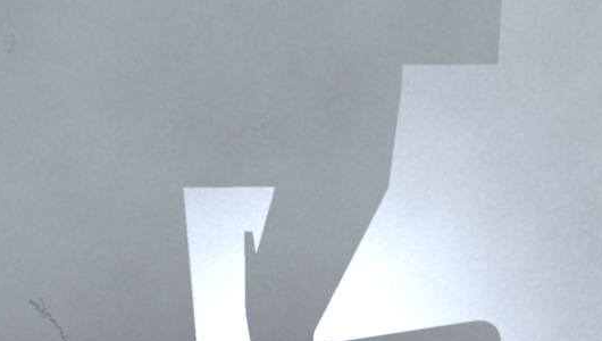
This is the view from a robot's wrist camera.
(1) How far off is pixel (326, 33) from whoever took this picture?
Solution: 122 mm
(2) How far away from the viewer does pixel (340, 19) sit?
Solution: 121 mm
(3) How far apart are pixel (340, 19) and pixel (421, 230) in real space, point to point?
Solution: 39 mm
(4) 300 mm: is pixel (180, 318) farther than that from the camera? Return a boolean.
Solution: False
